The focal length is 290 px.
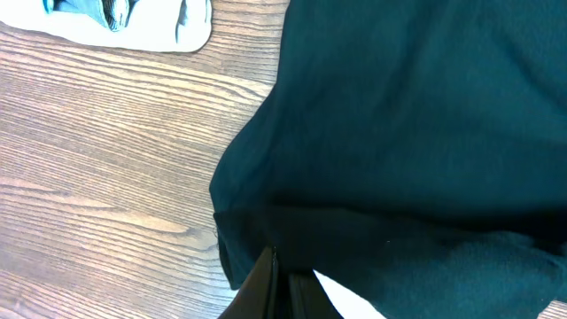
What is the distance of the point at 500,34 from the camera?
8.96 inches

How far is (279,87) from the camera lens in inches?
10.18

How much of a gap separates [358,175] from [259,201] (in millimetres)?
97

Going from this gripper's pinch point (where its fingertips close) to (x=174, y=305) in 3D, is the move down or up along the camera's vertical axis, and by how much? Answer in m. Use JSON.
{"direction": "down", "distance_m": 0.130}

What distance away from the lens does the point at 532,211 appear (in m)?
0.24

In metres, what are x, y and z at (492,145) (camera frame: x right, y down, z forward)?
(0.176, -0.012, 0.242)

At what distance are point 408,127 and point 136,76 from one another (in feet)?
0.89

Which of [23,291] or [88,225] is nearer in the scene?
[88,225]

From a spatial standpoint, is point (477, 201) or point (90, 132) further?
point (90, 132)

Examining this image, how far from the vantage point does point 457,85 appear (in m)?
0.24

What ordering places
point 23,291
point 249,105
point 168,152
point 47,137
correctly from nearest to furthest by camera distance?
point 249,105 → point 168,152 → point 47,137 → point 23,291

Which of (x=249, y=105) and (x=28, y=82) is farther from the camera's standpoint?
(x=28, y=82)

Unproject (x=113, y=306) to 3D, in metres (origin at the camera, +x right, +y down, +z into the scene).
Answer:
(-0.201, 0.172, 0.335)

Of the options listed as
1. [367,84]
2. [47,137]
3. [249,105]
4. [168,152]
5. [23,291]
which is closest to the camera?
[367,84]

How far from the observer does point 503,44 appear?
0.750ft

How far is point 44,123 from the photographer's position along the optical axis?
0.32 metres

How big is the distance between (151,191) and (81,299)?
16.9 centimetres

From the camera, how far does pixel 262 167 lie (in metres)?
0.27

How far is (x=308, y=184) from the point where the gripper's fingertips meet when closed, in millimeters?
178

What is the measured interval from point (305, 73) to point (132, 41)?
0.534ft

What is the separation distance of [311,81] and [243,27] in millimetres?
87

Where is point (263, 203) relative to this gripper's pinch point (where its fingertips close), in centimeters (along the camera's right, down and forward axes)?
(-1.9, 0.8, 18.3)

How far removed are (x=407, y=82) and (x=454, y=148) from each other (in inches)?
2.74

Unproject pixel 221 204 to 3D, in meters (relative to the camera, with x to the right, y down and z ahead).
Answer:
(-0.062, 0.044, 0.285)

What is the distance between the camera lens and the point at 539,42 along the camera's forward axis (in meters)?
0.22

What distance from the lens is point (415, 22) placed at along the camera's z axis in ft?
0.77

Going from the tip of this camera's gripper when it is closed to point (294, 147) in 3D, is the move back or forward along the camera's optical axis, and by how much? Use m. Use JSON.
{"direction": "forward", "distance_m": 0.173}
